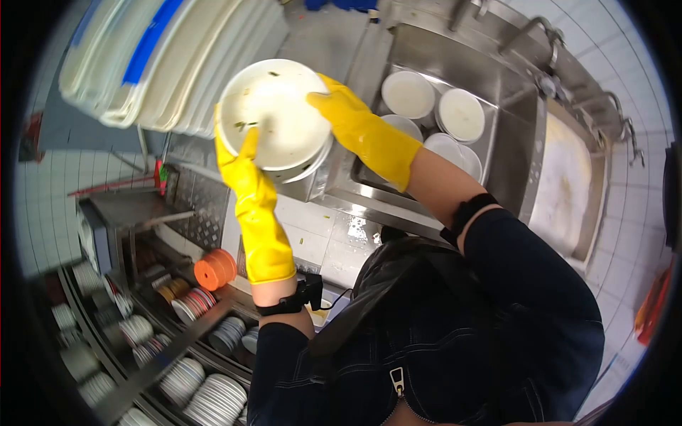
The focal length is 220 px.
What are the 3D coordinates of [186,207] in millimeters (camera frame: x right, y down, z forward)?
(-1405, 69, 1516)

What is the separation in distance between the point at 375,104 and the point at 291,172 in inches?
19.78

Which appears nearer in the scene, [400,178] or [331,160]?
[400,178]

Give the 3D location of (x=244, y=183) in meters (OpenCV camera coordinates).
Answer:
(-0.152, -0.023, 0.292)

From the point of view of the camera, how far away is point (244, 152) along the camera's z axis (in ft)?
0.916

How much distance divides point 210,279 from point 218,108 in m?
1.488

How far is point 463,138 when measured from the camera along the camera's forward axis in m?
0.668

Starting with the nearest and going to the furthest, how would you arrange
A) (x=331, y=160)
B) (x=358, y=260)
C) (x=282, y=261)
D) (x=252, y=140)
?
(x=252, y=140) < (x=282, y=261) < (x=331, y=160) < (x=358, y=260)

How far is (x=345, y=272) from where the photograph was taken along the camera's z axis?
139.6 cm

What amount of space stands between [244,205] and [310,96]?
21.2 cm

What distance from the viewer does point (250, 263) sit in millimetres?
298

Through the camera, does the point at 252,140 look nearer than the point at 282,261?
Yes

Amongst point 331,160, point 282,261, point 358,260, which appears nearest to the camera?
point 282,261

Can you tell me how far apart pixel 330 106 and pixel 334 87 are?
43 millimetres

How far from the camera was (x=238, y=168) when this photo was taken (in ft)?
0.928

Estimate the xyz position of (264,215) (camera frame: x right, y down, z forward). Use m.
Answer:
(-0.122, 0.023, 0.304)

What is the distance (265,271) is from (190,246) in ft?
5.993

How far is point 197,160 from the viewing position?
544 mm

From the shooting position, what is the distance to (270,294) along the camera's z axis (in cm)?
30.9

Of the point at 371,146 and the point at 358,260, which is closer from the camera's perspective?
the point at 371,146

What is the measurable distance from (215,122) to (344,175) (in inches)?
12.77

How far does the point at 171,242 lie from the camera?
5.056 ft

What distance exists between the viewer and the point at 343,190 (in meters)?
0.530
